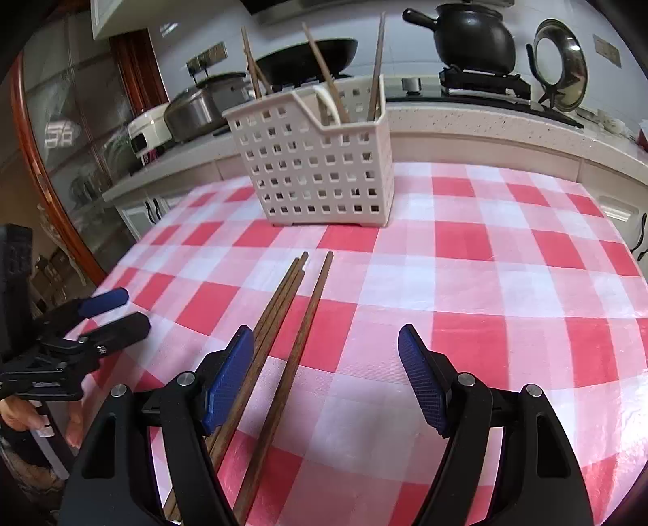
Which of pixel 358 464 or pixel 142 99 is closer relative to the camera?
pixel 358 464

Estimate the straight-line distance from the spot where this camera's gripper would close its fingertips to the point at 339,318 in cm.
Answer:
5.0

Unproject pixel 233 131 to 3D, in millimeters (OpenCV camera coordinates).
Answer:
(-93, -138, 213)

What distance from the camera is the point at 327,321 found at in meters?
0.18

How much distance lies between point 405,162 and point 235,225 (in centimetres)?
27.9

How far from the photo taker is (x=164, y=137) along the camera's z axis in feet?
2.69

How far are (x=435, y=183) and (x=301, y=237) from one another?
0.19 metres

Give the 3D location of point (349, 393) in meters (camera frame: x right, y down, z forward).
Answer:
(0.014, 0.075, 0.136)

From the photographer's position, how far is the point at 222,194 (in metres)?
0.44

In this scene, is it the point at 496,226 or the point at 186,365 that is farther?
the point at 496,226

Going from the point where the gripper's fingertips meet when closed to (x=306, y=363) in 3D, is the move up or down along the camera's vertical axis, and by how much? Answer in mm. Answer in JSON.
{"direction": "down", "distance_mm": 27}

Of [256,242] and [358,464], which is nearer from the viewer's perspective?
[358,464]

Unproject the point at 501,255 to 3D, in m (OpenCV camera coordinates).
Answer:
(0.158, -0.011, 0.184)

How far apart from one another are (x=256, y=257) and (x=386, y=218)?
0.456 ft

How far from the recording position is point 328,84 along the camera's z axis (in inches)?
8.50

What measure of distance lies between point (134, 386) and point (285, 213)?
0.24 metres

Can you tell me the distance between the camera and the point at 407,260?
20.6cm

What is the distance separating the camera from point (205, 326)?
0.20m

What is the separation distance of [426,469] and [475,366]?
0.227 ft

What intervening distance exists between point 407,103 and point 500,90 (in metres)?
0.28

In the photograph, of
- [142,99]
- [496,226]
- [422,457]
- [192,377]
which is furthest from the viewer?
[142,99]

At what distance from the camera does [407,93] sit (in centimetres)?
35.8

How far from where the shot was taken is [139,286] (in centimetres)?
27.7

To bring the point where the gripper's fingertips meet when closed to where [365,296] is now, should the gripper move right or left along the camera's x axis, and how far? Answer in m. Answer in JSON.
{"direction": "right", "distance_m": 0.029}

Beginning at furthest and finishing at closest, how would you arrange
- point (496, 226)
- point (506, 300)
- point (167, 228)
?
point (167, 228) > point (496, 226) > point (506, 300)

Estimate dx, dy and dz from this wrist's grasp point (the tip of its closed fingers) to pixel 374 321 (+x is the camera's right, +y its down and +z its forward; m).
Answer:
(0.033, 0.001, 0.041)

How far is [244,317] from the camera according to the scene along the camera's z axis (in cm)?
19.9
